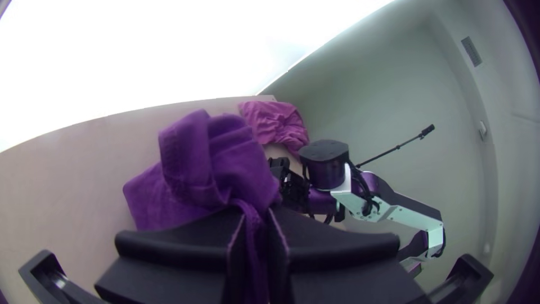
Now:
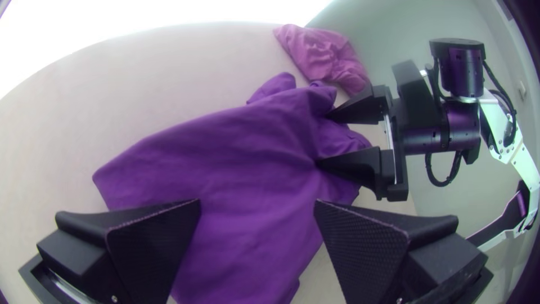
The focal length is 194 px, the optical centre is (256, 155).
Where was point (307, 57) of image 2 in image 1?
[257, 129]
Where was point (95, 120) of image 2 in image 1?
[136, 163]
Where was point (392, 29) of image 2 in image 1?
[356, 83]
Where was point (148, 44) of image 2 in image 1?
[161, 118]
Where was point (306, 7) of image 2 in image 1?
[275, 69]
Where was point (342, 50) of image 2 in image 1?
[288, 118]
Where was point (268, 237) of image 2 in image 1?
hidden
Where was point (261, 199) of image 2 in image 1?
hidden
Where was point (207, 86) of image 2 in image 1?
hidden
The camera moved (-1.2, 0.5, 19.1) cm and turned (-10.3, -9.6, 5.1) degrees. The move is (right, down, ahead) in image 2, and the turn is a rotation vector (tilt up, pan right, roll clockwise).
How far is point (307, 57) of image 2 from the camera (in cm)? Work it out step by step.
Same point in image 1: (257, 129)
Lens distortion: too large to triangulate
Depth ≈ 29.9 cm
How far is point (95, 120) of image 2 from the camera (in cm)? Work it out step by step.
Same point in image 1: (136, 163)
Lens distortion: too large to triangulate
Depth ≈ 12.6 cm
